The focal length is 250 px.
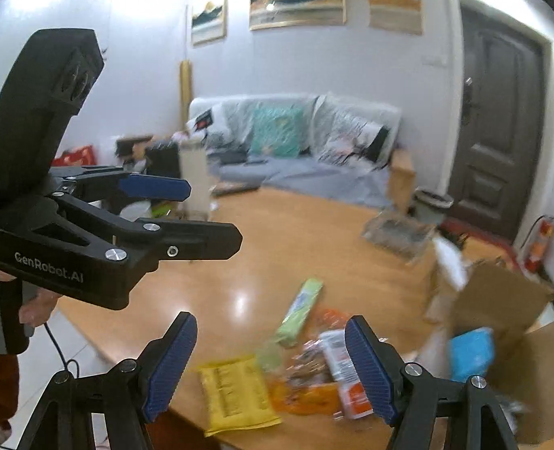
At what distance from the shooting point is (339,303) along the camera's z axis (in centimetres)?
37.9

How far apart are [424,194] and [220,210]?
1.424 m

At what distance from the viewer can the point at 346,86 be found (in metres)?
1.585

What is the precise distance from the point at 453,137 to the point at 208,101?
2011mm

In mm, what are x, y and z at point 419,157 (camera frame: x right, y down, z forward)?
(1044, -519, 1576)

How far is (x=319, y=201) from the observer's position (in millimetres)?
753

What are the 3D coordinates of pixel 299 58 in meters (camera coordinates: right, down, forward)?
(0.184, -1.297, 1.622)

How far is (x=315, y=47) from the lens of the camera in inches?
60.49

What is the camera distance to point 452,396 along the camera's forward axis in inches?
2.26

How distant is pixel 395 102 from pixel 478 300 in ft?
5.674

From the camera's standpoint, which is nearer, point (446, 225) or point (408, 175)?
point (408, 175)

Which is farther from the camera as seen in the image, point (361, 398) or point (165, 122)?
point (165, 122)

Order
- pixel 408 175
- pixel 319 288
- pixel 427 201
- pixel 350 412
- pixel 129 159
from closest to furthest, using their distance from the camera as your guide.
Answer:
pixel 350 412
pixel 319 288
pixel 129 159
pixel 408 175
pixel 427 201

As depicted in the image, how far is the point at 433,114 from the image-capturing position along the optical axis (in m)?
1.400

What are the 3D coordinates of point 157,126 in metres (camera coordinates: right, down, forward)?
(-1.048, -0.913, 1.928)

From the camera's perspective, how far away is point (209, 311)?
0.353 metres

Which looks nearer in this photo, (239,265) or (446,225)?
(239,265)

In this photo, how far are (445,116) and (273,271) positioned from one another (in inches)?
69.27

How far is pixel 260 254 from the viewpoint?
1.623 ft

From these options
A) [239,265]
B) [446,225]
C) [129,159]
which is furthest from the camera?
[446,225]

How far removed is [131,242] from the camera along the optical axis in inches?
3.96

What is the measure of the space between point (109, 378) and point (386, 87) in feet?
6.391

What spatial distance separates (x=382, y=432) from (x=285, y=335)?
0.182 metres
